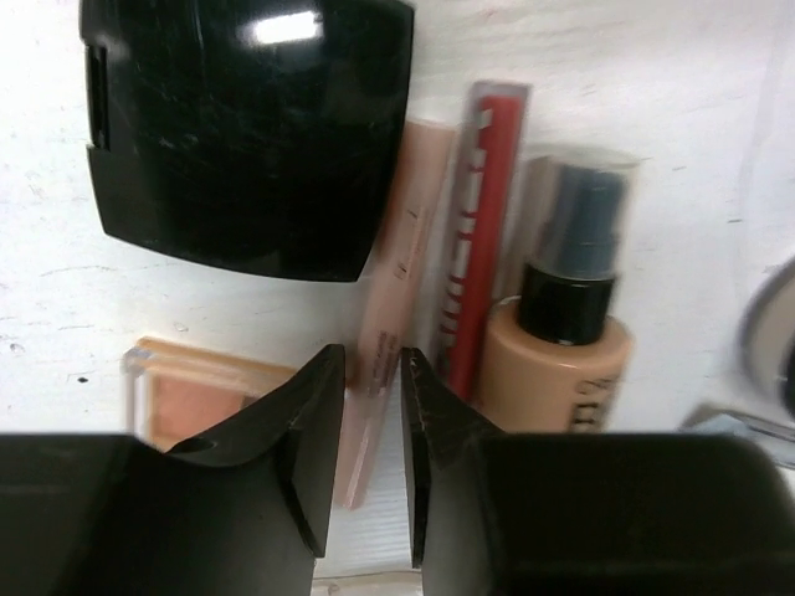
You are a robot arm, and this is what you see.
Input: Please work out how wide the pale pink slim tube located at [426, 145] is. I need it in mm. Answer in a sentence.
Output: Width-wise, the pale pink slim tube located at [426, 145] comes in at 13 millimeters.
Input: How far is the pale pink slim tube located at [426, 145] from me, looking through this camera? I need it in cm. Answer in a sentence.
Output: The pale pink slim tube located at [426, 145] lies at roughly 11.4 centimeters from the camera.
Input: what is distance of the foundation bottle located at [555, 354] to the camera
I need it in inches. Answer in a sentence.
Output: Relative to the camera, the foundation bottle located at [555, 354] sits at a depth of 4.5 inches.
